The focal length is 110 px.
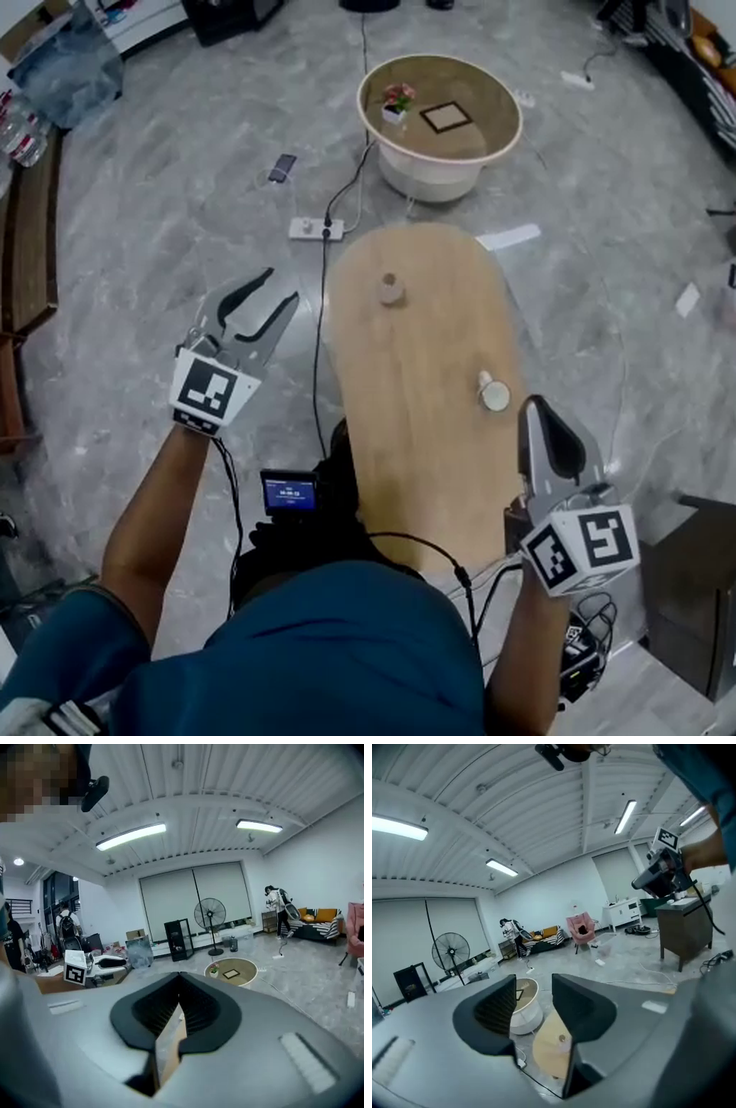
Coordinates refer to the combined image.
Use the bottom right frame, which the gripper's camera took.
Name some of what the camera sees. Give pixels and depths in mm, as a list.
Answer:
- round white table (523, 1009): 741 mm

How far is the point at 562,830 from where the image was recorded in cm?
205.9

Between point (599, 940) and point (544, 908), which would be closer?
point (599, 940)

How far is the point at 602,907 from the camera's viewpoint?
369.4 centimetres

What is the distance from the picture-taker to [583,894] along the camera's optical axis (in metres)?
3.731

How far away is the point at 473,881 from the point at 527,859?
1.879 m

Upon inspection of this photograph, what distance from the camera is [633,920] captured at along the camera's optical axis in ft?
10.178

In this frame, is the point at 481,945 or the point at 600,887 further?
the point at 600,887

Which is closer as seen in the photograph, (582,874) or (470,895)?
(470,895)

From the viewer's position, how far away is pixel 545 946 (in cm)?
343.5

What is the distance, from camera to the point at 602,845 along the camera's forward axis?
317.2 centimetres

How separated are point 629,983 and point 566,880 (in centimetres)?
353.6

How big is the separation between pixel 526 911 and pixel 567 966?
276.2cm

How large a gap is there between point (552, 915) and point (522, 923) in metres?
1.240

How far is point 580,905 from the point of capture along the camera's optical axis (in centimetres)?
379.3

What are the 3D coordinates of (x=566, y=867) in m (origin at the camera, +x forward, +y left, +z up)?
(3.665, -0.501, 2.150)

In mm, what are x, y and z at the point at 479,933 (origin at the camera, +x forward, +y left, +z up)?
(3094, 2537, -267)

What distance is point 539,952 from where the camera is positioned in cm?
351.1
